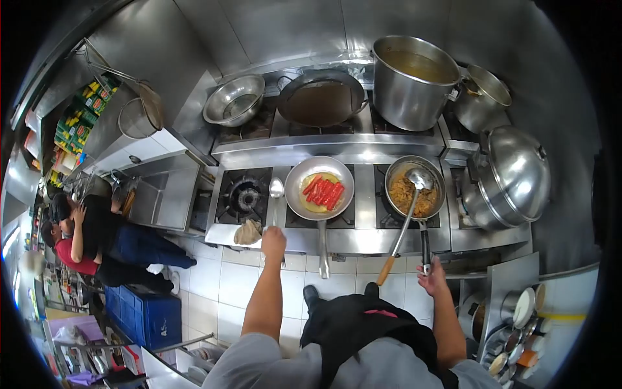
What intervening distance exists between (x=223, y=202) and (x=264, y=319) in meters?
0.694

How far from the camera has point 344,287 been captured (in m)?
1.317

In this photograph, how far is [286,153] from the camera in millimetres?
968

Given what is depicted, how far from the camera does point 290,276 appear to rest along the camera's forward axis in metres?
1.443

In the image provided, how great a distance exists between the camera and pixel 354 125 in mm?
830

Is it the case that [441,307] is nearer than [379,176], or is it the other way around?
[441,307]

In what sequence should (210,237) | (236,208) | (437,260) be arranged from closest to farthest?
(437,260) < (210,237) < (236,208)

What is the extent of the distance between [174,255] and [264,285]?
154.7cm

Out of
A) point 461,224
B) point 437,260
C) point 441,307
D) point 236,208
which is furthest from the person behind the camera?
point 236,208

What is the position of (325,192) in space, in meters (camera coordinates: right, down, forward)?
(0.092, -0.031, 0.831)

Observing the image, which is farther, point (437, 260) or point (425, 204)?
point (425, 204)

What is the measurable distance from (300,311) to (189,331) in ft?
3.640

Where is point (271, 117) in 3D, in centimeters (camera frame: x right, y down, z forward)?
(-16.1, -40.9, 92.3)

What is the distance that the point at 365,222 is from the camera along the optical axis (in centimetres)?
79.5

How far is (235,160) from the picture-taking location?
40.18 inches

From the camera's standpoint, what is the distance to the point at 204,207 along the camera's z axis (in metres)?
1.337

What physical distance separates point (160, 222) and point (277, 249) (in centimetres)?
82.3

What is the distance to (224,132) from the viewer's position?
97.3 centimetres

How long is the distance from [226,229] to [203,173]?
410 millimetres

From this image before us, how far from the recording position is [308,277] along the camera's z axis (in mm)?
1412

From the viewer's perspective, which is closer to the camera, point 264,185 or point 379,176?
point 379,176

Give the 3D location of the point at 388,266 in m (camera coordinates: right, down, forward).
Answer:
(0.288, 0.226, 0.609)

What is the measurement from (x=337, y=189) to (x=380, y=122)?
1.155ft
